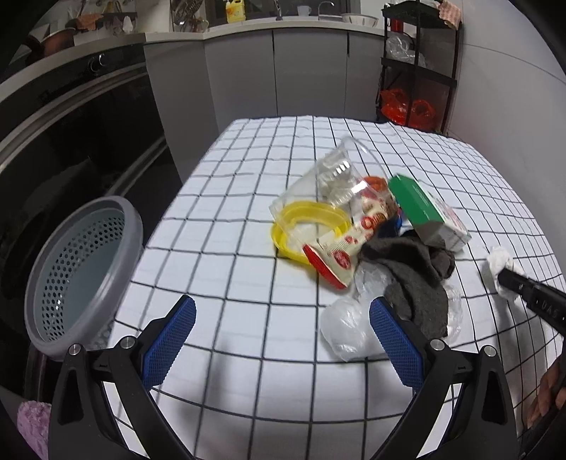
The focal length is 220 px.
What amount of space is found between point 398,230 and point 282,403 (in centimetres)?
19.0

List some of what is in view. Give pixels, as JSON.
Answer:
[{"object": "grey bin", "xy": [84, 272]}]

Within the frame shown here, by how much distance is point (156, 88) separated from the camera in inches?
20.24

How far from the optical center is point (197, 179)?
11.95 inches

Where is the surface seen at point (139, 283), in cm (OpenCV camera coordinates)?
(-14.9, 4.9, 18.5)

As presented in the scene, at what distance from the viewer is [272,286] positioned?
0.601ft

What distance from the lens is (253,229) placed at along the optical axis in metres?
0.229

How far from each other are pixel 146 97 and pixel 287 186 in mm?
613

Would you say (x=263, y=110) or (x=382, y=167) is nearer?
(x=382, y=167)

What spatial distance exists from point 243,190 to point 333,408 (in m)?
0.257

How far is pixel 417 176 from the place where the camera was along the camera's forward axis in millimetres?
287

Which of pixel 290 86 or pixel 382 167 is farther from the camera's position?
pixel 290 86

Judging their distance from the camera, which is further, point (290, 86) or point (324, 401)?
point (290, 86)

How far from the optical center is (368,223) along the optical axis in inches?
6.10

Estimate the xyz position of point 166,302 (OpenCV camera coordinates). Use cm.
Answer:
(-10.8, 6.0, 17.3)

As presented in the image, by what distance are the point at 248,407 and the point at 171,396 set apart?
62 millimetres

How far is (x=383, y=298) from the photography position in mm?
103

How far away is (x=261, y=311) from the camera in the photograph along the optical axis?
16.7 centimetres
